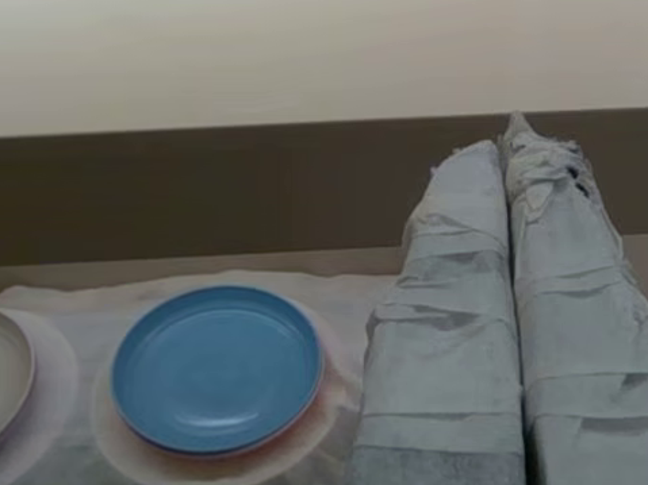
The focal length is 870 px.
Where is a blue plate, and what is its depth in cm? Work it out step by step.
Position in the image: (215, 373)
Endpoints: (111, 386), (320, 356)
Size in pixels = √((320 − 111)² + (386 − 356)²) = 211 px
Real size ≈ 19.7 cm
Depth = focal length × real size / size in pixels = 870 × 19.7 / 211 = 81.2 cm
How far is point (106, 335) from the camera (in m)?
0.885
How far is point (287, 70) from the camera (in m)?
0.494
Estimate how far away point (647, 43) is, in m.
0.516
